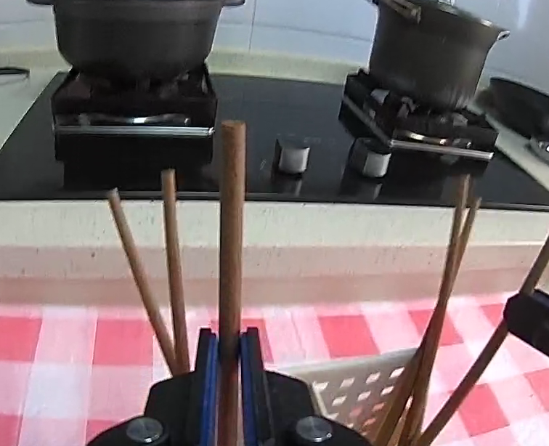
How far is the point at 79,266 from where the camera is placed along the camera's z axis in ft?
1.214

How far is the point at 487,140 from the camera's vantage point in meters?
0.675

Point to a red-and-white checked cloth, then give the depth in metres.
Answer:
(28, 380), 0.337 metres

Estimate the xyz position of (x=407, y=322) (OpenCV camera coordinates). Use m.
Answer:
(0.151, 0.111, 0.483)

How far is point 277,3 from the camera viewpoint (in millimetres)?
843

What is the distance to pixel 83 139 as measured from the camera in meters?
0.515

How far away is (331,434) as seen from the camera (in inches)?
3.07

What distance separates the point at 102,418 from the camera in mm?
325

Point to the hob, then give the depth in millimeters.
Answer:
[268, 163], 534 millimeters

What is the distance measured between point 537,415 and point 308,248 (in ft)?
1.021

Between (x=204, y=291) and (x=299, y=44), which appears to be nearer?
(x=204, y=291)

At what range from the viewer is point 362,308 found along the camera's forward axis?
1.618 ft

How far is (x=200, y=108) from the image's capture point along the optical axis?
0.563 meters

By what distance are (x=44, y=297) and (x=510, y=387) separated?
501 mm

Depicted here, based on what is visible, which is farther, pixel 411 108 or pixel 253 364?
pixel 411 108

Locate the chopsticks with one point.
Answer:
(232, 228)

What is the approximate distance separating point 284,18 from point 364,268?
635 mm

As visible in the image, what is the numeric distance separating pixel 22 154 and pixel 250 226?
0.288 metres

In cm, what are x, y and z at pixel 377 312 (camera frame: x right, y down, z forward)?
(11.7, 10.0, 49.1)

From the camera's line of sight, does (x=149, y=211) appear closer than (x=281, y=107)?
Yes
